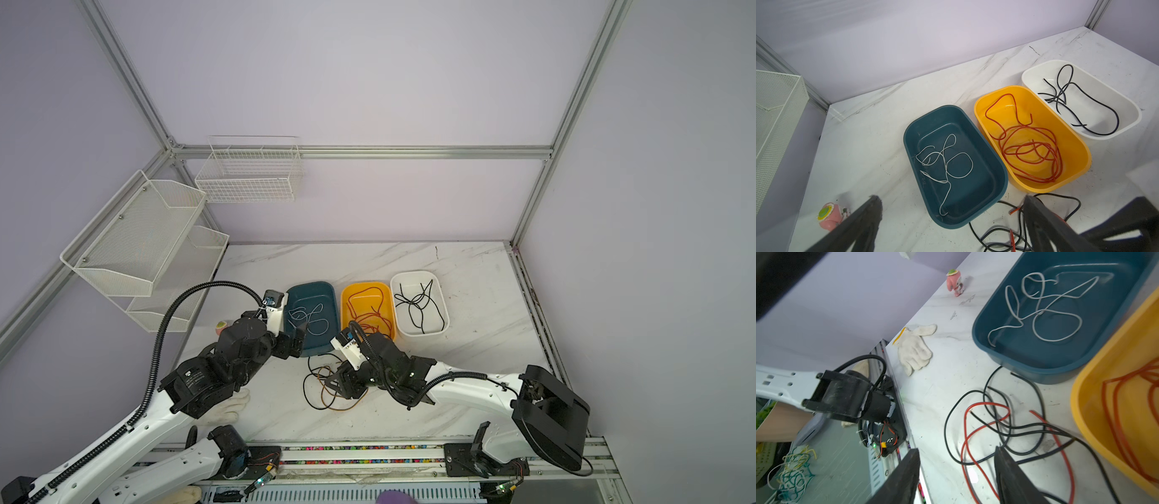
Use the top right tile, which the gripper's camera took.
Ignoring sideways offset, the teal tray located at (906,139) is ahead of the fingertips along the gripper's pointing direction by 228mm.
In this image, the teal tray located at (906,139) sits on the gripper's left.
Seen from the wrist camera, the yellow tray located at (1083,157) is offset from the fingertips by 257mm to the right.
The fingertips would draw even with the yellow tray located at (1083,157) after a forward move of 157mm.
